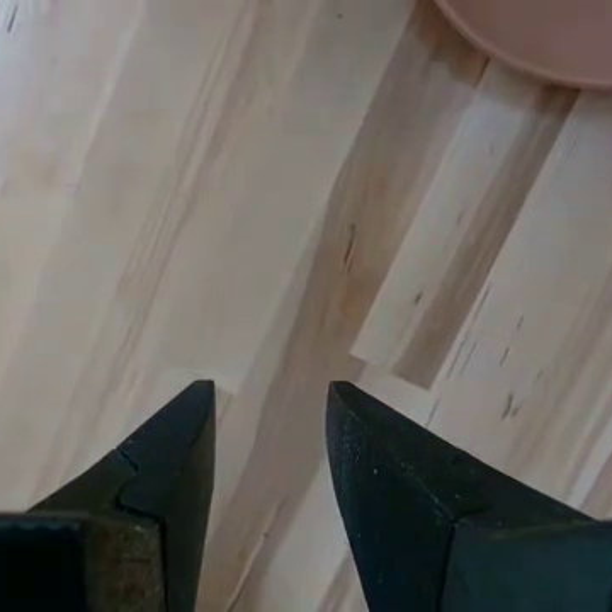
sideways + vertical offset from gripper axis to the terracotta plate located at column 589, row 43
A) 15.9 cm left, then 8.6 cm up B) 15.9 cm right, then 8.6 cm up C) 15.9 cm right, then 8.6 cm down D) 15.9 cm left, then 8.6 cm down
B

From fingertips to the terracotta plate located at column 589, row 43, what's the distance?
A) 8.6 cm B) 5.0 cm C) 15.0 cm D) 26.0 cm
D

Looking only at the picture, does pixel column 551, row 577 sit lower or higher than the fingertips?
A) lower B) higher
A

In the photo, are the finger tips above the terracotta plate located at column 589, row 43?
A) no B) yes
A

